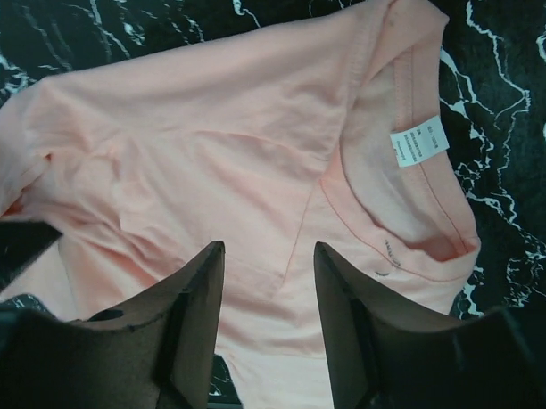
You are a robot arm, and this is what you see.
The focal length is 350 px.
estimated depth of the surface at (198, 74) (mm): 250
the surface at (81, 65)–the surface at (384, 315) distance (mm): 336
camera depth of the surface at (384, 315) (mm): 73
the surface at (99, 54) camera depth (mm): 296
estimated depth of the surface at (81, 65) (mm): 306
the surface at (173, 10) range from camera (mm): 258
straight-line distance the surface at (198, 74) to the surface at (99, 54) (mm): 111
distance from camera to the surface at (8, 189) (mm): 343
